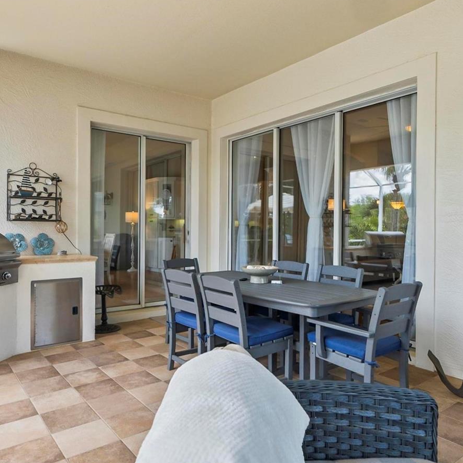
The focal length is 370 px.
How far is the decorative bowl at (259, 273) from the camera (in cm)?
358.6
